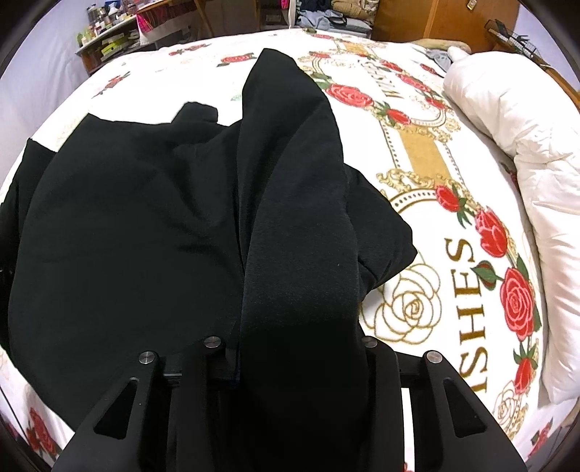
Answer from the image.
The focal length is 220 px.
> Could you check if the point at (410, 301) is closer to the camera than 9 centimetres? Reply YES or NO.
NO
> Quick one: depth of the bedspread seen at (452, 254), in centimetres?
Close to 22.1 centimetres.
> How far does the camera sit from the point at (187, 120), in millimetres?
Looks like 194 millimetres.
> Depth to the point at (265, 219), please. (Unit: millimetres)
105 millimetres.
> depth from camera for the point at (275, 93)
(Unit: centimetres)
13.0 centimetres.
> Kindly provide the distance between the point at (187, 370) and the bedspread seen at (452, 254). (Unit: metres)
Just about 0.289 metres.
